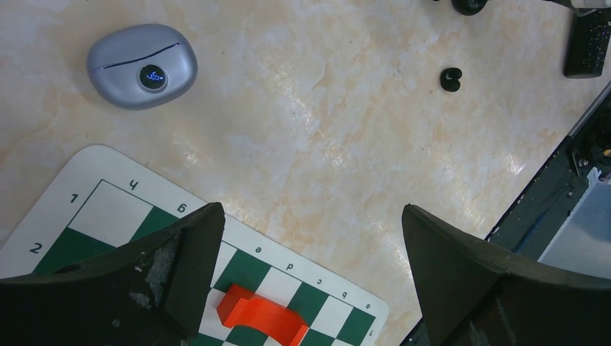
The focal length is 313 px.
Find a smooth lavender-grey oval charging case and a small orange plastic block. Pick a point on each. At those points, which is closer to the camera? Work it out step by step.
Smooth lavender-grey oval charging case: at (141, 66), depth ~ 18.6 cm
Small orange plastic block: at (262, 317), depth ~ 26.7 cm
Depths: 18.6 < 26.7
Closer to the camera: smooth lavender-grey oval charging case
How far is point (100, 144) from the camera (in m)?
0.205
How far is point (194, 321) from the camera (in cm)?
11.6
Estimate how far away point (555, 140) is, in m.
0.465
